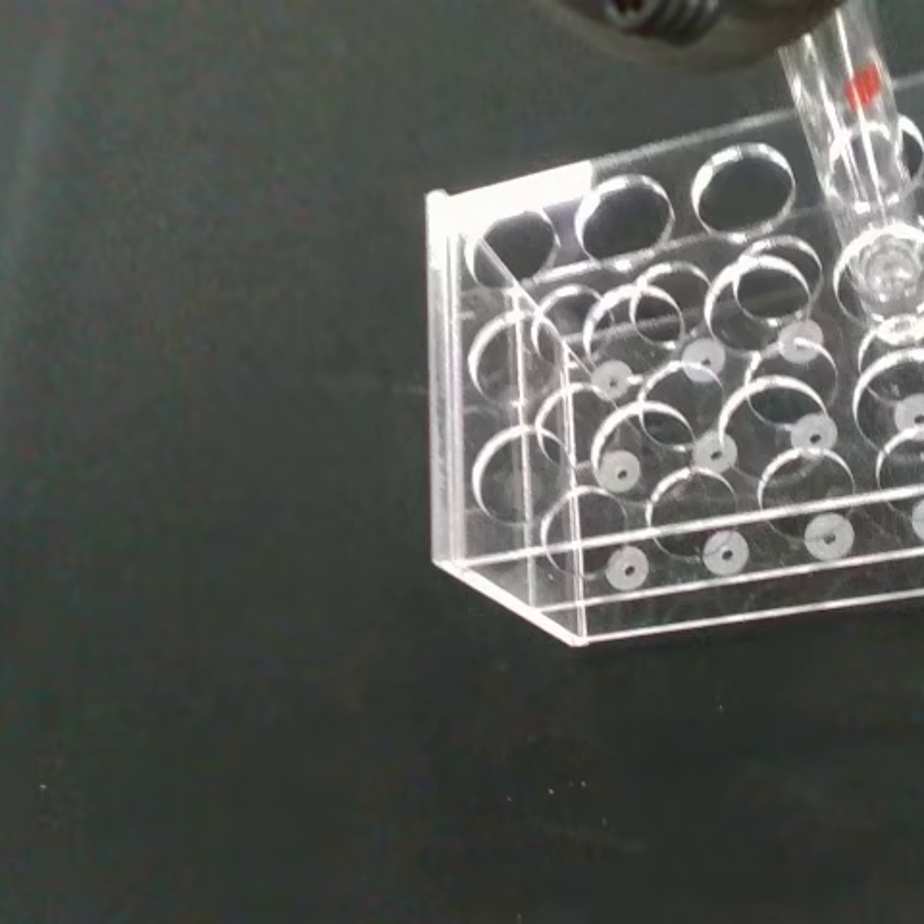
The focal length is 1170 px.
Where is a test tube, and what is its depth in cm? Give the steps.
Position in the image: (847, 153)
Edges: (822, 188), (904, 164)
Apparent span = √((904 − 822)² + (188 − 164)²) = 85 px
Real span ≈ 1.4 cm
Depth = focal length × real span / apparent span = 1170 × 1.4 / 85 = 19.3 cm
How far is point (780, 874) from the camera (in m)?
0.25
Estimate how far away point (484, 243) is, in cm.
25.0
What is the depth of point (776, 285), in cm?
27.8
